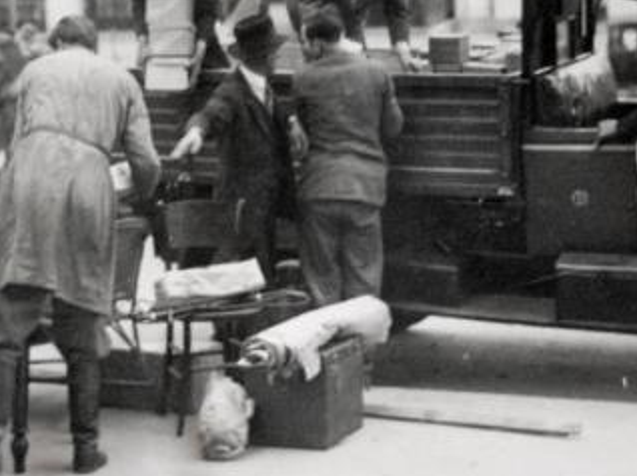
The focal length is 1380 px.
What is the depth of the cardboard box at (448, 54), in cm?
667.6
